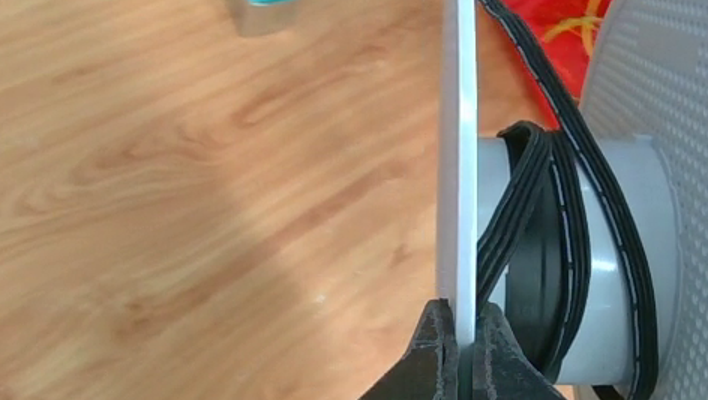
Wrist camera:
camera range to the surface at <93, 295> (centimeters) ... 46.0
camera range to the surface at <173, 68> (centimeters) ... 52.7
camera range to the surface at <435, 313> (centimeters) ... 12.7
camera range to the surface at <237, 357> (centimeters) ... 47.2
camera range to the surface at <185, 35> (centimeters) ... 53.8
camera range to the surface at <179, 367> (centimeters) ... 46.0
